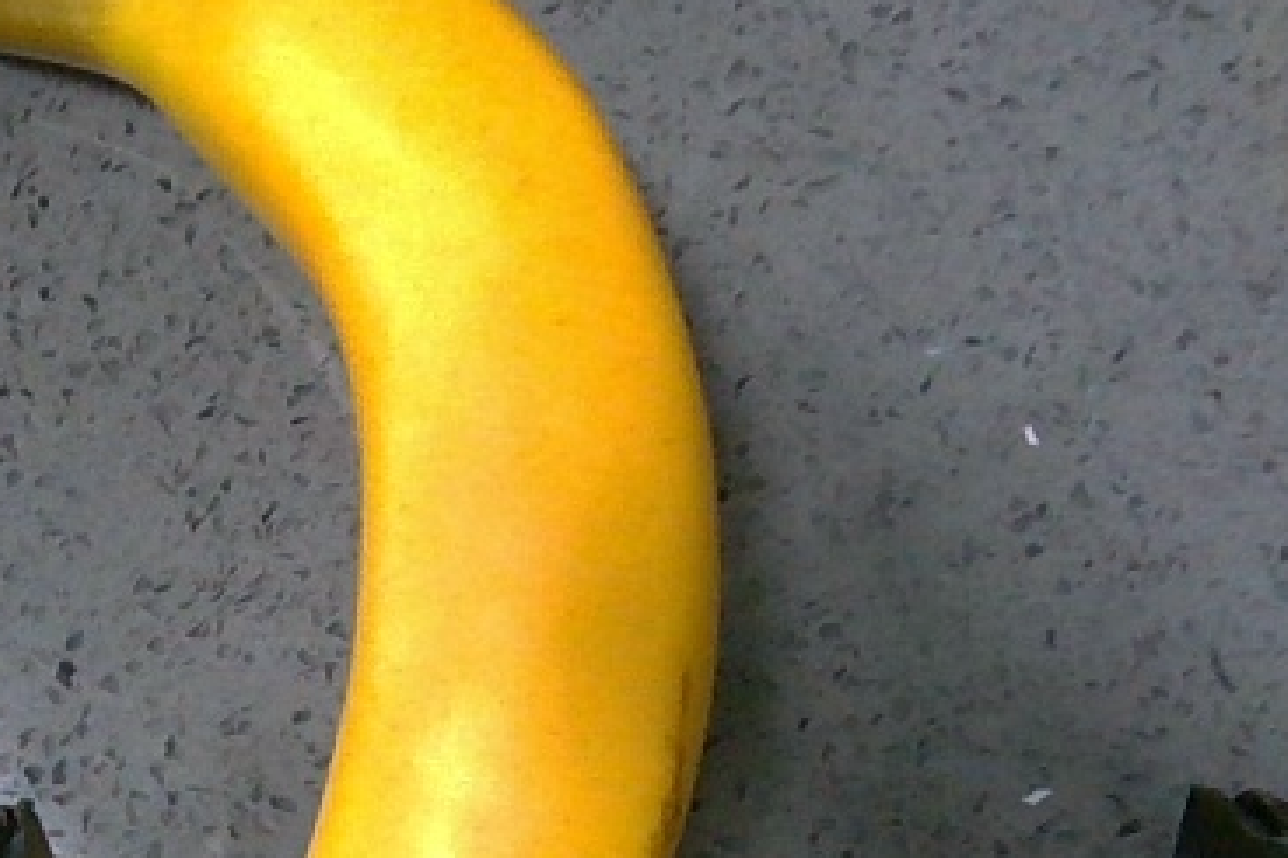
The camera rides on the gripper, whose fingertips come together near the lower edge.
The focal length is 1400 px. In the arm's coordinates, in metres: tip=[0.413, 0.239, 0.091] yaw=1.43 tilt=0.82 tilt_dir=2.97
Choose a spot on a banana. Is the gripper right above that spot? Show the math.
Banana: at (498, 541)
Where the gripper would land: (536, 854)
Error right in the image ≈ -0.004 m
Error up in the image ≈ 0.029 m
Image right, in the arm's axes = (cos(yaw), sin(yaw)) = (cos(1.43), sin(1.43)) = (0.140, 0.990)
Image up, in the arm's axes = (-sin(yaw), cos(yaw)) = (-0.990, 0.140)
Move = error right × image right + error up × image up = -0.004 × (0.140, 0.990) + 0.029 × (-0.990, 0.140) = (-0.029, 0.000) m
New position = tip + move = (0.413, 0.239) + (-0.029, 0.000) = (0.384, 0.239) m
Distance to move = √((-0.029)² + 0.000²) = 0.029 m
Lined up (within 0.02 m)? 0.029 ≥ 0.02, so no
